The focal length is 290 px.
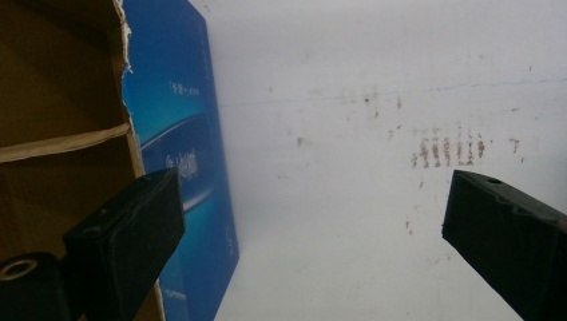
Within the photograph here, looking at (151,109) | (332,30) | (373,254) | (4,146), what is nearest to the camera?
(151,109)

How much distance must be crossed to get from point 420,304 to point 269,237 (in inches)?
7.35

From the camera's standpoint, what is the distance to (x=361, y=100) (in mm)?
283

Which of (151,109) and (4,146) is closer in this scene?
(151,109)

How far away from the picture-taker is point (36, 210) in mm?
183

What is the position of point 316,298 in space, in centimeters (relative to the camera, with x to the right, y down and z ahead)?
(3.7, 15.7, 32.8)

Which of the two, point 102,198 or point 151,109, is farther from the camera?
point 102,198

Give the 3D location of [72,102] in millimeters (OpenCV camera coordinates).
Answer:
(-165, -46, 225)

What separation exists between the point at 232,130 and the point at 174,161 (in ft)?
0.413

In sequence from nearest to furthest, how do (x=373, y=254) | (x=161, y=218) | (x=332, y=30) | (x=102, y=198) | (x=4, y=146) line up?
(x=161, y=218)
(x=4, y=146)
(x=102, y=198)
(x=332, y=30)
(x=373, y=254)

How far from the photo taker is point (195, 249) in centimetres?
19.6

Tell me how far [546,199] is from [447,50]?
186 millimetres

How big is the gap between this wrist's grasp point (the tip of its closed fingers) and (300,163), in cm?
18.5

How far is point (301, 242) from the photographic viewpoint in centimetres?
31.5

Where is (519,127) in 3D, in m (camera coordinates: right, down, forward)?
(0.231, -0.033, 0.282)

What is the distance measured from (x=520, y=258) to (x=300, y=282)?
0.947 feet

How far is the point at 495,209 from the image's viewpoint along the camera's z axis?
0.069 m

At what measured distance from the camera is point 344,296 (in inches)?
12.84

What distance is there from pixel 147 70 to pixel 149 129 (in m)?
0.031

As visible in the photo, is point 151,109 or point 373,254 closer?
point 151,109

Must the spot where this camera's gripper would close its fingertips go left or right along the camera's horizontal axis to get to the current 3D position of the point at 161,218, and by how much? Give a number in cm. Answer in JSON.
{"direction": "left", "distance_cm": 4.3}

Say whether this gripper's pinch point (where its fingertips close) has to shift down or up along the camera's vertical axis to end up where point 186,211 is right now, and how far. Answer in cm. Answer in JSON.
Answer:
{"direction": "down", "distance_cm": 2.5}

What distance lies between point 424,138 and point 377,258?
0.450 ft

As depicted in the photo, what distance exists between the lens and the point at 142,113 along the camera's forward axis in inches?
5.48

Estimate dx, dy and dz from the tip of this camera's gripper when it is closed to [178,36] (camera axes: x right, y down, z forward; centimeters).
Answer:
(-8.1, -9.2, 8.2)

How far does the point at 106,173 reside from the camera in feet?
0.824

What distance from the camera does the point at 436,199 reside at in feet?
0.984
